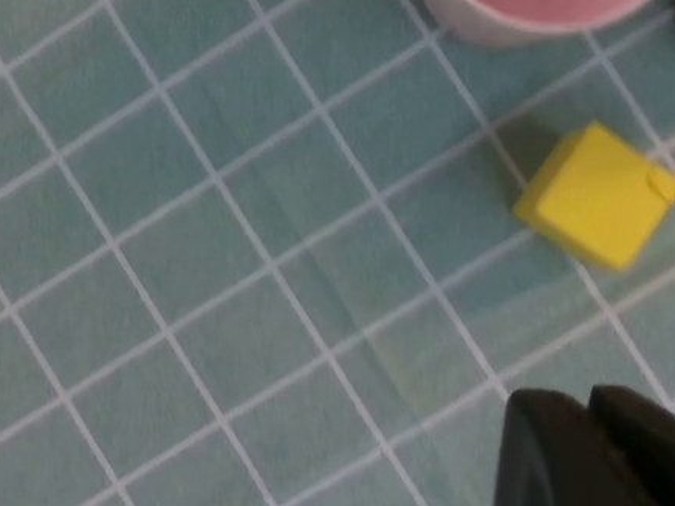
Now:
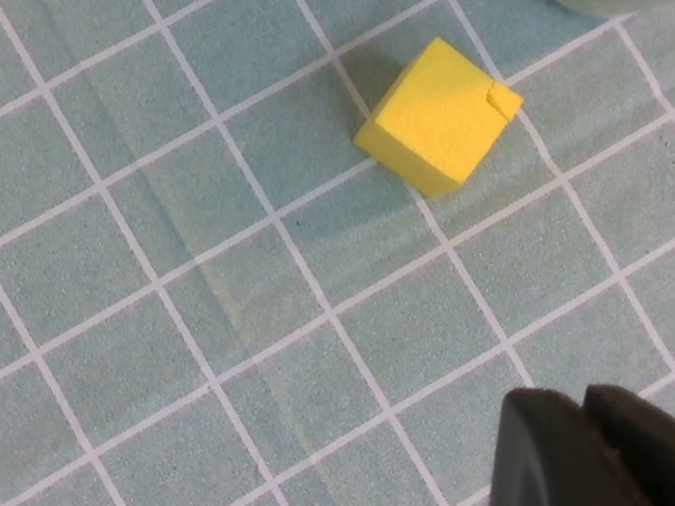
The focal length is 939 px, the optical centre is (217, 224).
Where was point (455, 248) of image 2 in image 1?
[618, 314]
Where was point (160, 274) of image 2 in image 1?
[330, 345]
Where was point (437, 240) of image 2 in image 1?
[599, 307]
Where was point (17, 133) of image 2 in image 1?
[194, 220]
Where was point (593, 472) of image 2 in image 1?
on the gripper
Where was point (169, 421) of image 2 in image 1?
[346, 480]
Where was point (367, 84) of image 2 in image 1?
[523, 154]
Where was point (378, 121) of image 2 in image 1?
[536, 207]
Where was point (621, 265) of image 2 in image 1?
out of view
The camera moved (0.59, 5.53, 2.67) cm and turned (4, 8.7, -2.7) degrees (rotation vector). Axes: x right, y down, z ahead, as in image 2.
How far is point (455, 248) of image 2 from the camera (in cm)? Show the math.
In image 1: (618, 314)
Lens distortion: small
With the camera's turn undone = (618, 314) rotated by (-4, -8.7, 2.7) degrees = (456, 389)
Parallax in y = 389 - 248 = 141 px
Pixels from centre = 389 - 224 = 165 px
Depth = (focal length · move down - pixels from centre · move ahead) / parallax = (939 · 5.53 - 165 · 2.67) / 141 = (5192.67 - 440.55) / 141 = 4752.12 / 141 = 33.7 cm
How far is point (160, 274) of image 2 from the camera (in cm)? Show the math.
In image 1: (330, 345)
Lens distortion: small
With the camera's turn undone = (330, 345) rotated by (-4, -8.7, 2.7) degrees = (180, 413)
Parallax in y = 413 - 274 = 139 px
Pixels from centre = 413 - 224 = 189 px
Depth = (focal length · move down - pixels from centre · move ahead) / parallax = (939 · 5.53 - 189 · 2.67) / 139 = (5192.67 - 504.63) / 139 = 4688.04 / 139 = 33.7 cm
